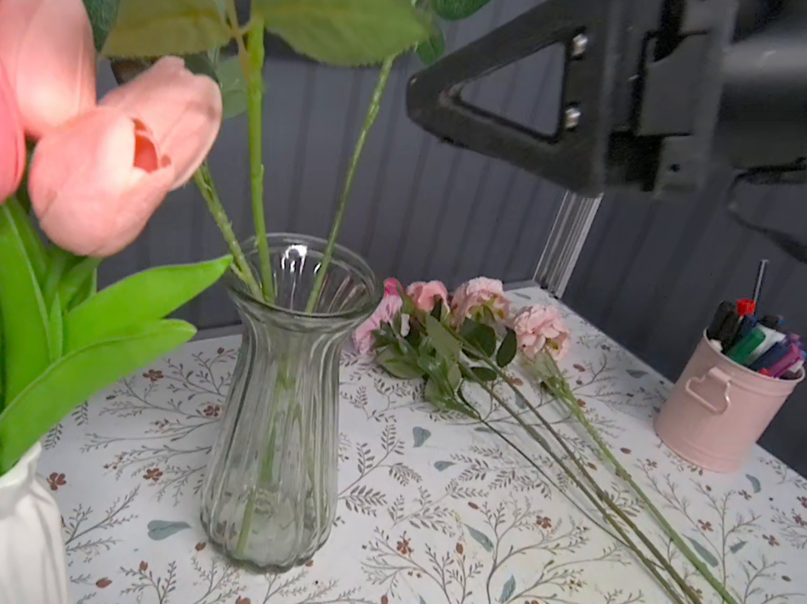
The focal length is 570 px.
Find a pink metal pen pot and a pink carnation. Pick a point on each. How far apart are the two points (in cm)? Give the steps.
Pink metal pen pot: at (721, 405), depth ≈ 57.0 cm
Pink carnation: at (540, 328), depth ≈ 69.7 cm
Offset in the image plane ≈ 15.5 cm
Depth offset = 69.7 − 57.0 = 12.7 cm
Distance = √(offset in the image plane² + depth offset²) = √(15.5² + 12.7²) = 20.0 cm
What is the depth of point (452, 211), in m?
0.771
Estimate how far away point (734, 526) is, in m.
0.545
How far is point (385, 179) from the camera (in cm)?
68.6
